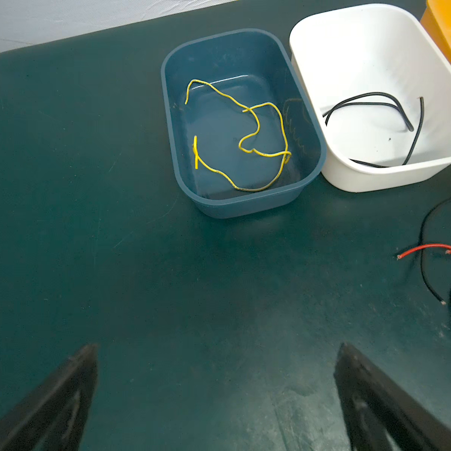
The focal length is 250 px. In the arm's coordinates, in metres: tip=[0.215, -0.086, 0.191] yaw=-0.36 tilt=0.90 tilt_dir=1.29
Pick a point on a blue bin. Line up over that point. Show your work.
Blue bin: pixel (239, 60)
Going straight down, the gripper lands at: (229, 350)
Gap right in the picture ≈ 0.029 m
Gap up in the picture ≈ 0.366 m
Picture right, in the arm's axes = (cos(yaw), sin(yaw)) = (cos(-0.36), sin(-0.36)) = (0.936, -0.352)
Picture up, in the arm's axes = (-sin(yaw), cos(yaw)) = (0.352, 0.936)
Move = gap right × picture right + gap up × picture up = 0.029 × (0.936, -0.352) + 0.366 × (0.352, 0.936) = (0.156, 0.332) m
New position = tip + move = (0.215, -0.086) + (0.156, 0.332) = (0.371, 0.246) m
Distance to move = √(0.156² + 0.332²) = 0.367 m
Lined up before moving (within 0.02 m)? 0.367 ≥ 0.02, so no
